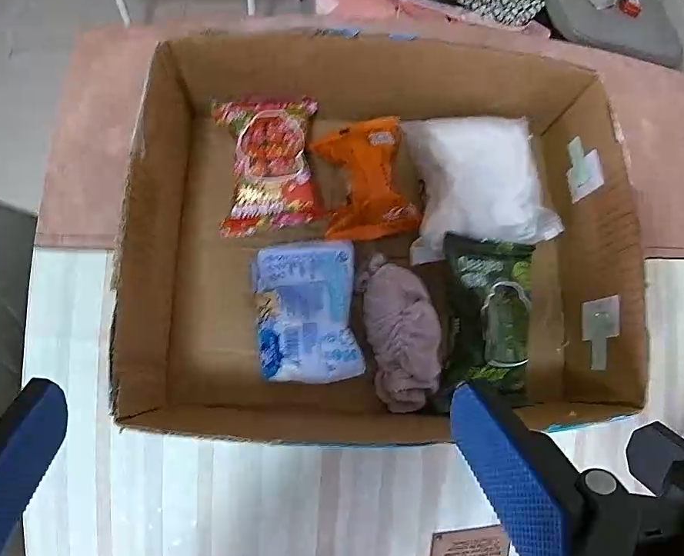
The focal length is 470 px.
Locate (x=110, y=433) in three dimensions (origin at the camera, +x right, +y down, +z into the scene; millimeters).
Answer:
(-176, 126, 324)

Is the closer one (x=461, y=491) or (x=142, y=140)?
(x=142, y=140)

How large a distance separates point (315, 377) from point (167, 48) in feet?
0.805

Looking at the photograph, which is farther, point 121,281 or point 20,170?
point 20,170

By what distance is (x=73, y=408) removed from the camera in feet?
1.062

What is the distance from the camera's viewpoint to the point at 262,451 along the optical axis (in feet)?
1.106

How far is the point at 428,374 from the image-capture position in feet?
1.013

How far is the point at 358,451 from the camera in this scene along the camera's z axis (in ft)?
1.135

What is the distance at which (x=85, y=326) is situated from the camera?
337 millimetres

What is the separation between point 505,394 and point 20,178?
1.274m

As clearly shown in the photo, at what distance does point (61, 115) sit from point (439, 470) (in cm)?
45.5

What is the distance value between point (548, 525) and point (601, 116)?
33.4 centimetres

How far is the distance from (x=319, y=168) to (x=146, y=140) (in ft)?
0.489

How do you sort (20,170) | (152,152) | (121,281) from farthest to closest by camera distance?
(20,170), (152,152), (121,281)

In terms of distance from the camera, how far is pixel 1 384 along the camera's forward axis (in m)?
0.342

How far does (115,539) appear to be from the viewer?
308mm

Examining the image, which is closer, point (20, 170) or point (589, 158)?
point (589, 158)

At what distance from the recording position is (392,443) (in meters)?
0.235

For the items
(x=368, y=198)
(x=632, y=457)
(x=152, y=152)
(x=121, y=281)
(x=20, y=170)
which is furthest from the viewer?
(x=20, y=170)

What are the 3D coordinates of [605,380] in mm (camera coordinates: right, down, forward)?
(198, 77, 307)

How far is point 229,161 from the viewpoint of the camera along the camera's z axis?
36.6cm

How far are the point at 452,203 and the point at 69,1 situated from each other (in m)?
1.524

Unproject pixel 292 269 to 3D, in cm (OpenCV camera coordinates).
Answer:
(-3.3, -0.6, 31.8)
